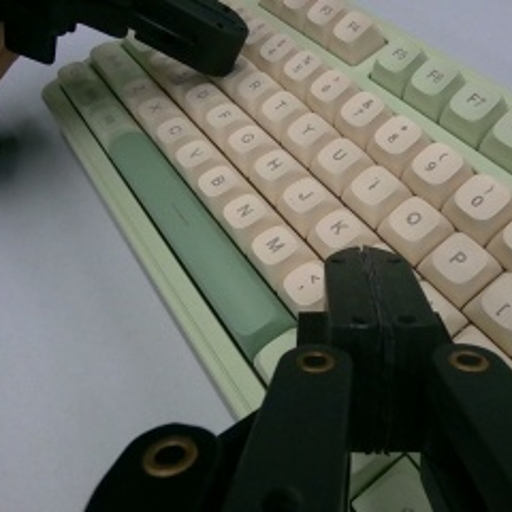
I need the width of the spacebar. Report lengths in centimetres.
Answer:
1.7 centimeters.
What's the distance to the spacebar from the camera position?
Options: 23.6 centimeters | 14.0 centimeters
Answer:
14.0 centimeters
